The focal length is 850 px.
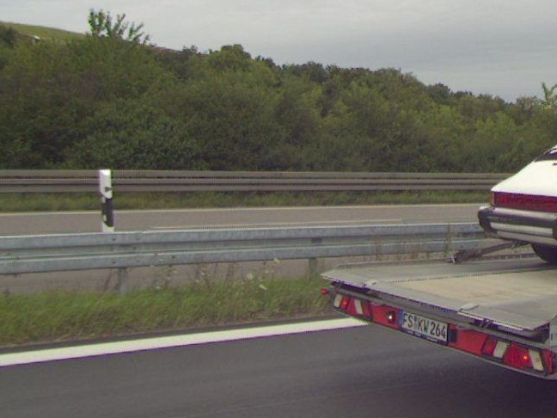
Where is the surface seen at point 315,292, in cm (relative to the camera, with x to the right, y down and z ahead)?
(23, 47, 502)

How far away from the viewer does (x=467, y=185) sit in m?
4.53

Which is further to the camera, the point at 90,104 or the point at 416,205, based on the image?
the point at 90,104

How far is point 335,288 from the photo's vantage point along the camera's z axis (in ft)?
16.5

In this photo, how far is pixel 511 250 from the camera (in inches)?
179

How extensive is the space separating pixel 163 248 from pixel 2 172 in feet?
45.1

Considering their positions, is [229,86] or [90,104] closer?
[90,104]

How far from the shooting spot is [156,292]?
4855mm

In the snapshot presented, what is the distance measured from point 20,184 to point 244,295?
16907 mm

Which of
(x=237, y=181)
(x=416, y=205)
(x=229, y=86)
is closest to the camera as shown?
(x=416, y=205)

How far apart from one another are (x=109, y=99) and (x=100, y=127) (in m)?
1.11

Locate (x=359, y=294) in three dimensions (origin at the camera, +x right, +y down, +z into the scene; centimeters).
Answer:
(47, 46, 476)

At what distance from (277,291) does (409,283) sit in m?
0.79

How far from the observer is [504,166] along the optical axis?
4640 millimetres

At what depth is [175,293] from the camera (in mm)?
4902

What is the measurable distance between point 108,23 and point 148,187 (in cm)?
836

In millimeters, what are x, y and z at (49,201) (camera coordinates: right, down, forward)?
(-5364, -184, 20700)

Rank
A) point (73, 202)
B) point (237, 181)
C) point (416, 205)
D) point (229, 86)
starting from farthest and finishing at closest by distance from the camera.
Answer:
point (229, 86)
point (237, 181)
point (73, 202)
point (416, 205)

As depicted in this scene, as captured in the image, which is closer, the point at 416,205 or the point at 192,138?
the point at 416,205

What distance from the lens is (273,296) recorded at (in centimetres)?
481

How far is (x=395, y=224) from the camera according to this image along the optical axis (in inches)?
179

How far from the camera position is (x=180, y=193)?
2274cm

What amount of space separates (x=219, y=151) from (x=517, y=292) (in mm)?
22401
